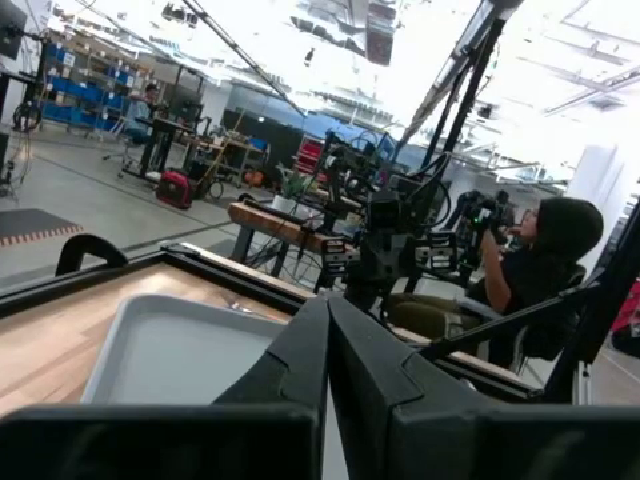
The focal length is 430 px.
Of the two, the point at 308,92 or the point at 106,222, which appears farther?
the point at 308,92

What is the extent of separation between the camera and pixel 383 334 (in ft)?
0.274

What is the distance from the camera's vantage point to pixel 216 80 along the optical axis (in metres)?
5.688

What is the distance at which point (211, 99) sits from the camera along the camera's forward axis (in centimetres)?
576.6

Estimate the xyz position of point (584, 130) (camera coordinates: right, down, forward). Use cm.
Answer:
(295.5, -123.3, 501.6)

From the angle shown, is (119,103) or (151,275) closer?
(151,275)

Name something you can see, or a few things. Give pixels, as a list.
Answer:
- seated person (542, 267)

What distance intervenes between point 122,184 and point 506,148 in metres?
4.740

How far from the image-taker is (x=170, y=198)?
537.9cm

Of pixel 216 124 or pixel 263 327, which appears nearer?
pixel 263 327

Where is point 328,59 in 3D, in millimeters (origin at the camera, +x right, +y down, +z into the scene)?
(99, -2247, 5393)

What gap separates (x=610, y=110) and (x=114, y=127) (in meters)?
6.065

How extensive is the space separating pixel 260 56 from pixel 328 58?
887 millimetres

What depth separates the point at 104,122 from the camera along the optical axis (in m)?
5.705

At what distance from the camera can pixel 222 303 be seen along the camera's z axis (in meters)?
0.714

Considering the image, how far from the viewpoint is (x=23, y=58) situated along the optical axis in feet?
12.070

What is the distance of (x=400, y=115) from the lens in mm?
5415

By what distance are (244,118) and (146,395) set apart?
5612 millimetres
